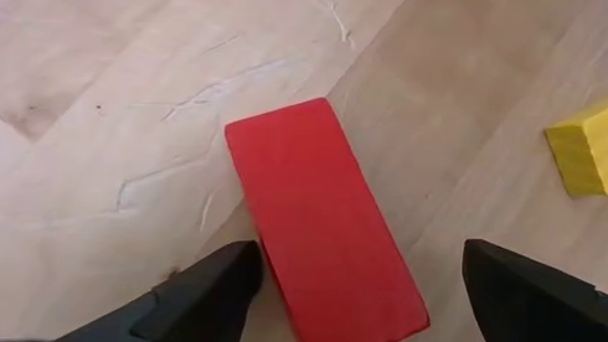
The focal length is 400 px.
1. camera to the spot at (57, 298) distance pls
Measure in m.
around 0.088m
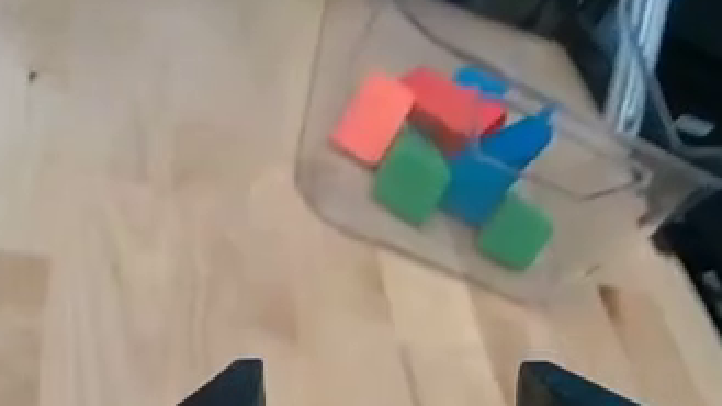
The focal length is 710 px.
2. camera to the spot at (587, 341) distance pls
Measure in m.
around 0.360m
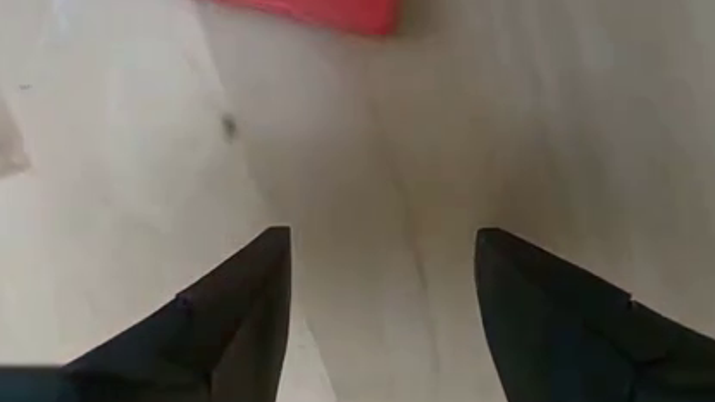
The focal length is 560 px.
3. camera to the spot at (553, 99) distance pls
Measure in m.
around 0.107m
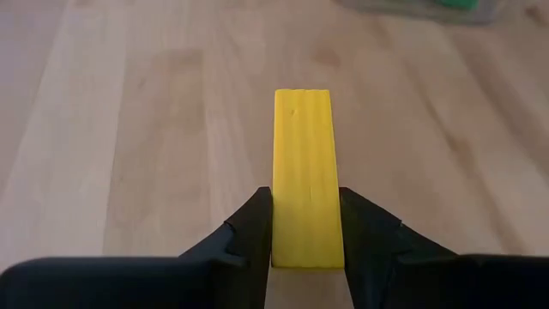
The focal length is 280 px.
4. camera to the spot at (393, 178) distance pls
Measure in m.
around 0.148m
